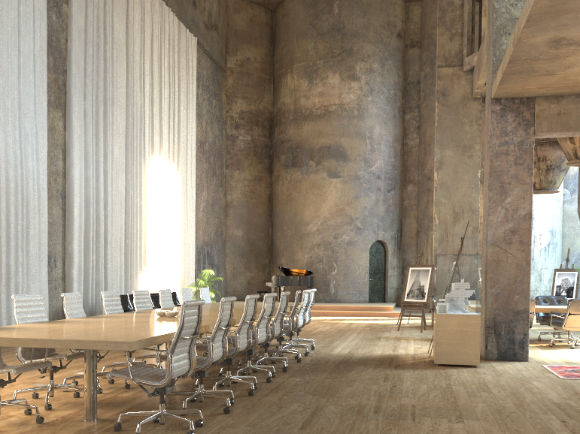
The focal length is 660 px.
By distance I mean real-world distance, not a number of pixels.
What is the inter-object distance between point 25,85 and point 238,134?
1372 centimetres

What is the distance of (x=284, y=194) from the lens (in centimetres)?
2505

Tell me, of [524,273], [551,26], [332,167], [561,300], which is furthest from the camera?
[332,167]

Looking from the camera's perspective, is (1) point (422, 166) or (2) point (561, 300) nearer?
(2) point (561, 300)

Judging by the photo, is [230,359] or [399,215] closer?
[230,359]

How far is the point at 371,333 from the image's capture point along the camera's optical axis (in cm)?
1435

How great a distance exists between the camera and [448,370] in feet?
28.2

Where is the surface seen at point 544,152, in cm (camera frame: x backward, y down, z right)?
(-1833, -169, 677)

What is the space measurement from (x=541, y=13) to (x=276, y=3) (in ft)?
66.6

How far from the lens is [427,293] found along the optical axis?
15.0 m

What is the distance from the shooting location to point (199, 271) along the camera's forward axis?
21.7 metres

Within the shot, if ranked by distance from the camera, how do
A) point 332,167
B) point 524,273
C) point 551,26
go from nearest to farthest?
point 551,26 < point 524,273 < point 332,167

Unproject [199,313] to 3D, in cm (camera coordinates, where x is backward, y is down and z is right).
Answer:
(-509, 75, -70)

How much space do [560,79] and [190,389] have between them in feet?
20.8

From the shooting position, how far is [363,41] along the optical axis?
80.6ft

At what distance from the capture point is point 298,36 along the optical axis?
2511cm

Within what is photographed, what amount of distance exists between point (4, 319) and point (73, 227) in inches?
113

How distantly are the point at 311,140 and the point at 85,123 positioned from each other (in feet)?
37.8

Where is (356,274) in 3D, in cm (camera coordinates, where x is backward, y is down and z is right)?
(-2377, 207, 240)

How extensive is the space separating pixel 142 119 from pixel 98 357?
10963 mm

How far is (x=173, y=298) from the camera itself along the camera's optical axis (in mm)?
16657

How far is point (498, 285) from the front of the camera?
9840 mm
